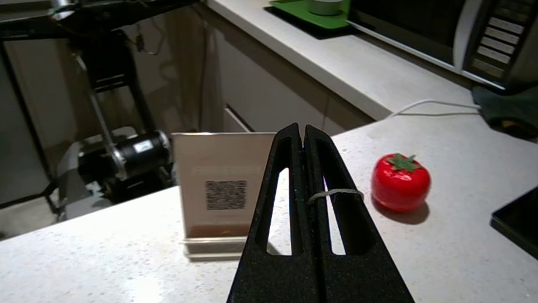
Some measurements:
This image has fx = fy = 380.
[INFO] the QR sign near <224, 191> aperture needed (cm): 4.3
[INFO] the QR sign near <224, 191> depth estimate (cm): 40.9
